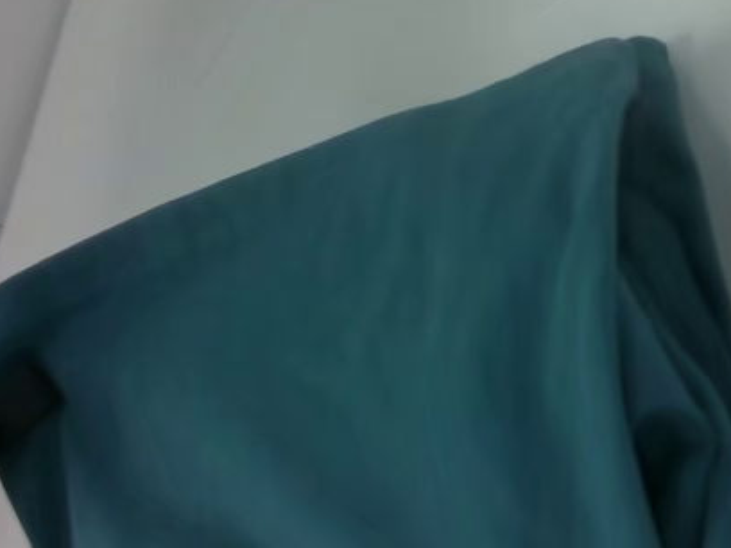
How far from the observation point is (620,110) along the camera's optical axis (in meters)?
0.29

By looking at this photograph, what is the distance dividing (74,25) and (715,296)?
0.92m

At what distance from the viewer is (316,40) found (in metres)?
0.56

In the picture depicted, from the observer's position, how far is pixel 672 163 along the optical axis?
29.1 centimetres

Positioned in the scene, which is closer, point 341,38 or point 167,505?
point 167,505

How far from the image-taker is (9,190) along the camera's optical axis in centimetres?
102.2

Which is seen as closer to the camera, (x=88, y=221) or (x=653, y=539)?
(x=653, y=539)

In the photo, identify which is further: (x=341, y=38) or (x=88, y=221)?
(x=88, y=221)

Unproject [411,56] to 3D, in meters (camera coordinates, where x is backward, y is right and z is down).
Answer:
(-0.469, 0.020, -0.095)

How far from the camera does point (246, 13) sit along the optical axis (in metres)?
0.67

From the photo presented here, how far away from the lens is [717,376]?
0.26 metres

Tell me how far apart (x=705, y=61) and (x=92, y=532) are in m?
0.25

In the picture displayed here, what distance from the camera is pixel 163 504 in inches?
14.22

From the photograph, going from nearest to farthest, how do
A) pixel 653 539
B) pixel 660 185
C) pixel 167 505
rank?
pixel 653 539 < pixel 660 185 < pixel 167 505

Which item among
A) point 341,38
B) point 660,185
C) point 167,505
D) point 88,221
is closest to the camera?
point 660,185

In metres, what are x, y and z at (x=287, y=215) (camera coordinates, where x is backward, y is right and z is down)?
(-0.378, -0.027, -0.020)

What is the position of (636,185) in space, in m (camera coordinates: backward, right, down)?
(-0.288, 0.073, -0.024)

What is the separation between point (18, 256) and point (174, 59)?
241 mm

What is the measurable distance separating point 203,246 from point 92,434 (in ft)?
0.25

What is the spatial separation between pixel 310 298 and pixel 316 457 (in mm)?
54

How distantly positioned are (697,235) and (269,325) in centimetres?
15.0

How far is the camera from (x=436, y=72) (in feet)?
1.46

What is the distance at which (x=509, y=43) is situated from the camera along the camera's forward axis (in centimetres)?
40.6
